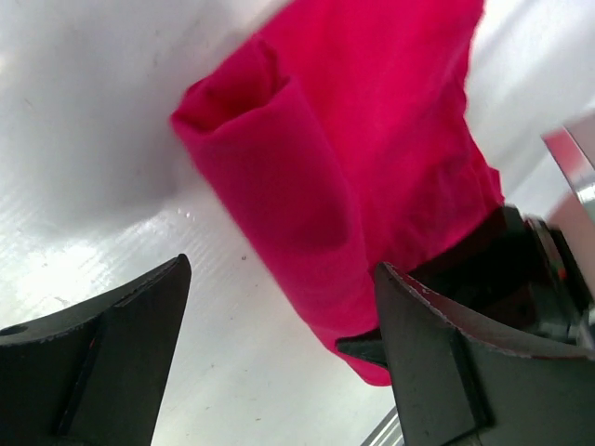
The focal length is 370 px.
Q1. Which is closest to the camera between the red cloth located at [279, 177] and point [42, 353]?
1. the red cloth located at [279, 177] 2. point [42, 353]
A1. 2. point [42, 353]

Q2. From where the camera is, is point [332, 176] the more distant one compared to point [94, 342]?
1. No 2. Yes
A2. 2. Yes

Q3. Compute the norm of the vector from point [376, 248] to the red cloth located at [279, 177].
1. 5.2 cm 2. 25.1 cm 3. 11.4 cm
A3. 3. 11.4 cm

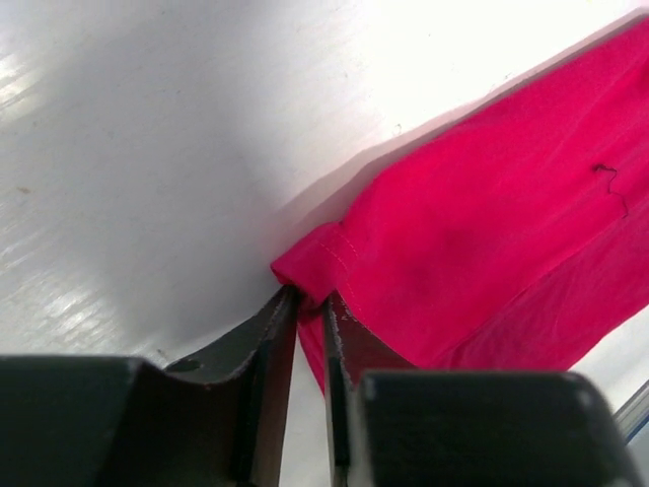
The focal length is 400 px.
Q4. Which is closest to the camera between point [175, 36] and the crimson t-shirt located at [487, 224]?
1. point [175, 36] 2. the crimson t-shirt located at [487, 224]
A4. 1. point [175, 36]

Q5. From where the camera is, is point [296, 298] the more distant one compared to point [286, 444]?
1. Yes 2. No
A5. 2. No

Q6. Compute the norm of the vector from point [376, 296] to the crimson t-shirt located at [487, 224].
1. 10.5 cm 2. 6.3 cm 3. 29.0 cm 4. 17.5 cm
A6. 2. 6.3 cm

